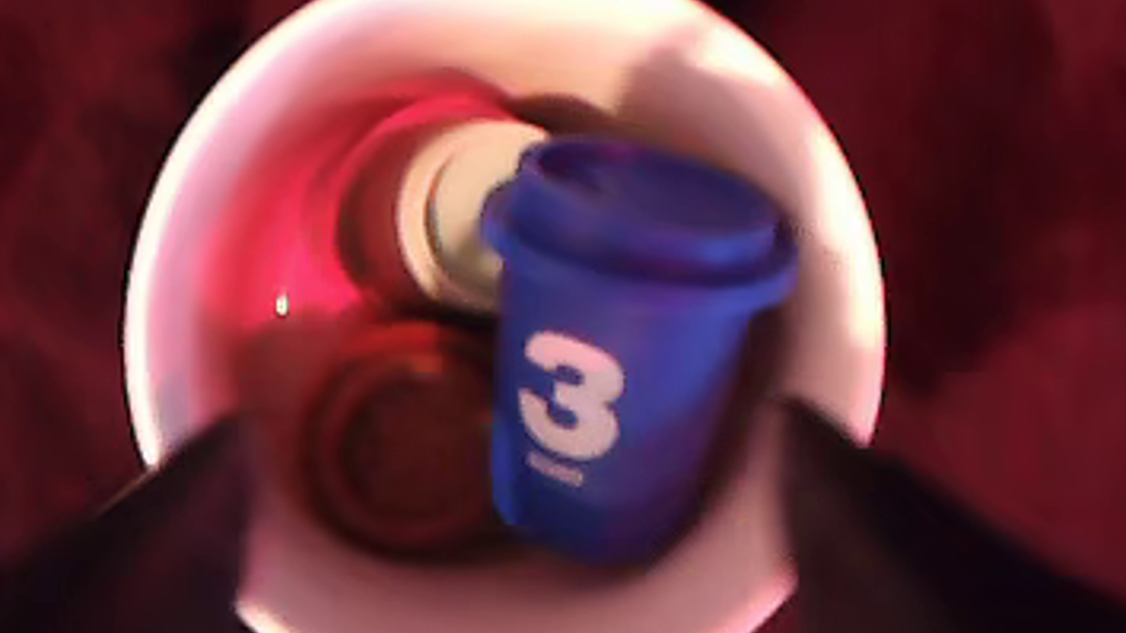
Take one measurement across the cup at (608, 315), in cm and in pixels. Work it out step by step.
True size: about 4.8 cm
Endpoints: (516, 528), (677, 157)
Size in the image = sqrt((677 - 516)^2 + (528 - 157)^2) = 404 px
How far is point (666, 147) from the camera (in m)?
0.179
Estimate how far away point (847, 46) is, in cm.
23.2
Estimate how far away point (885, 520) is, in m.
0.102
